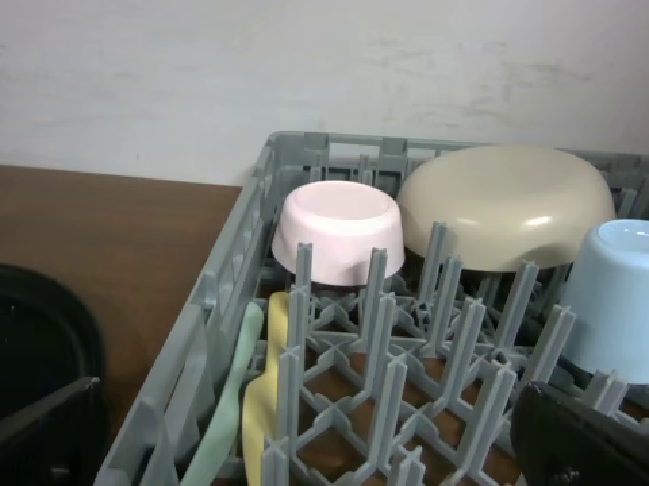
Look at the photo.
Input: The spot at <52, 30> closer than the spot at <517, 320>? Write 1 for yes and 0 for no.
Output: 0
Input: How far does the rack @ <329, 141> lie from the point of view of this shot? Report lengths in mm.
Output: 544
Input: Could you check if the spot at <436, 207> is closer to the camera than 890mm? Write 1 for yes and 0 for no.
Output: 1
